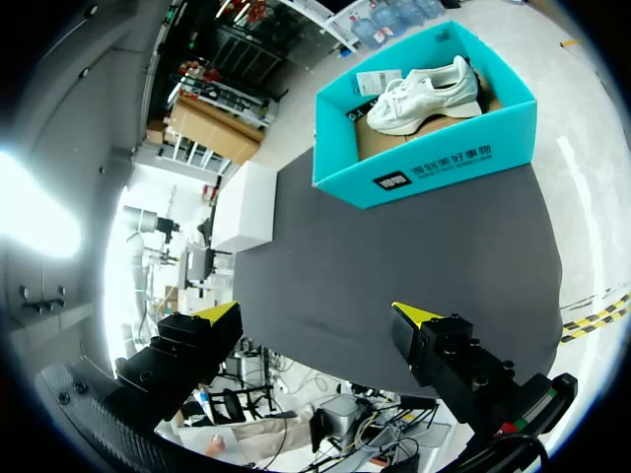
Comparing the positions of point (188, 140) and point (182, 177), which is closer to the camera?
point (188, 140)

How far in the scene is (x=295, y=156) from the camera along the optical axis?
90.35 inches

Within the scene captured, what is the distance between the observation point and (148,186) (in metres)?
3.582

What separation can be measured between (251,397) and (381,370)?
2.510 m

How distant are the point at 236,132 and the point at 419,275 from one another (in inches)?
140.24

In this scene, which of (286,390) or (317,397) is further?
(286,390)

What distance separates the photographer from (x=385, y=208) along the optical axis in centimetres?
43.6

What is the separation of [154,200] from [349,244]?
16.250ft

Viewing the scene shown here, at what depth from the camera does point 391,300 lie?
379 millimetres

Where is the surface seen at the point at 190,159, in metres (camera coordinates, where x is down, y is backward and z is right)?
(-1.724, -4.100, -2.973)

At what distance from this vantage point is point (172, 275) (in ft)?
11.727

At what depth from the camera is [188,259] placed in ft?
7.996

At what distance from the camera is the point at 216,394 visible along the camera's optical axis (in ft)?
4.547

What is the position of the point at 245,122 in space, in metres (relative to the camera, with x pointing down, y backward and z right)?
(-1.910, -3.150, -1.243)

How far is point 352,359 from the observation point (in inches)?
16.12

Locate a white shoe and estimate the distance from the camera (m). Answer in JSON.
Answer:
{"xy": [425, 95], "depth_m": 0.291}

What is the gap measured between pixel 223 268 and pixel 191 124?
101.11 inches

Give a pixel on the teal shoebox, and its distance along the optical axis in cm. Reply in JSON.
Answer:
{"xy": [435, 168], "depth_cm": 28.4}
